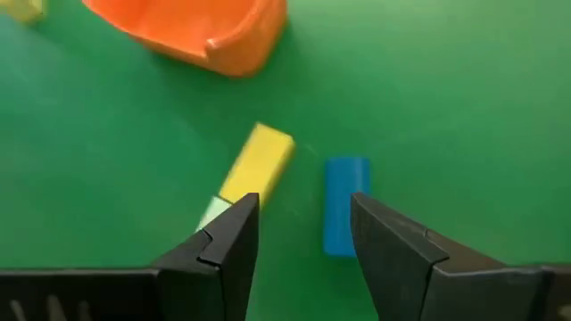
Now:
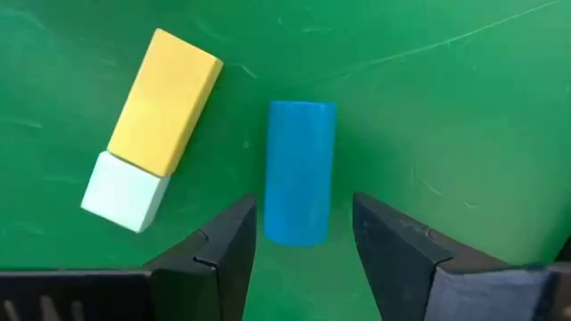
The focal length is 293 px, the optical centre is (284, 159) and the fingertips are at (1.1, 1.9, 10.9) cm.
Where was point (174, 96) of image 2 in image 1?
[264, 162]
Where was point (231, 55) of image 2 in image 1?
[301, 140]
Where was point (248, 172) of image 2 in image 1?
[312, 219]
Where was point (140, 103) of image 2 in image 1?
[240, 168]
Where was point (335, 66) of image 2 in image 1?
[372, 142]
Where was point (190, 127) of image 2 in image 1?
[273, 183]
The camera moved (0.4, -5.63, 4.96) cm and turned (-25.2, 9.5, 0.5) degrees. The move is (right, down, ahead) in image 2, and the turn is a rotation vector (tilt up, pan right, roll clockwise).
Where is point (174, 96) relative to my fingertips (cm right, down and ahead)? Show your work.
Same point in image 1: (264, 162)
Lens distortion: small
With the camera's turn undone = (264, 162) rotated by (25.2, -9.5, -0.5) degrees = (208, 23)
Disparity in y = 23 - 96 = -73 px
Pixels from centre = 23 - 159 = -136 px
Depth = (focal length * move down - pixels from centre * move ahead) / disparity = (293 * (-5.63) - (-136) * 4.96) / (-73) = (-1649.59 - (-674.56)) / (-73) = -975.03 / (-73) = 13.4 cm
Right of the camera = (x - centre x) * depth / focal length = (174 - 284) * 13.4 / 293 = -5.0 cm
Down from the camera = (y - centre y) * depth / focal length = (96 - 159) * 13.4 / 293 = -2.9 cm
Offset = (right, down, depth) - fingertips = (-5.0, -2.9, 13.4) - (1.1, 1.9, 10.9) = (-6.1, -4.8, 2.5) cm
Between the fingers? no
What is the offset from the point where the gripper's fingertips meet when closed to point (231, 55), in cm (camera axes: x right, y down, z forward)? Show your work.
Same point in image 1: (301, 140)
Lens distortion: small
With the camera's turn undone = (301, 140) rotated by (25.2, -9.5, -0.5) degrees = (250, -4)
Disparity in y = -4 - 55 = -59 px
Pixels from centre = -4 - 159 = -163 px
Depth = (focal length * move down - pixels from centre * move ahead) / disparity = (293 * (-5.63) - (-163) * 4.96) / (-59) = (-1649.59 - (-808.48)) / (-59) = -841.11 / (-59) = 14.3 cm
Right of the camera = (x - centre x) * depth / focal length = (231 - 284) * 14.3 / 293 = -2.6 cm
Down from the camera = (y - centre y) * depth / focal length = (55 - 159) * 14.3 / 293 = -5.1 cm
Offset = (right, down, depth) - fingertips = (-2.6, -5.1, 14.3) - (1.1, 1.9, 10.9) = (-3.7, -7.0, 3.4) cm
Between the fingers? no
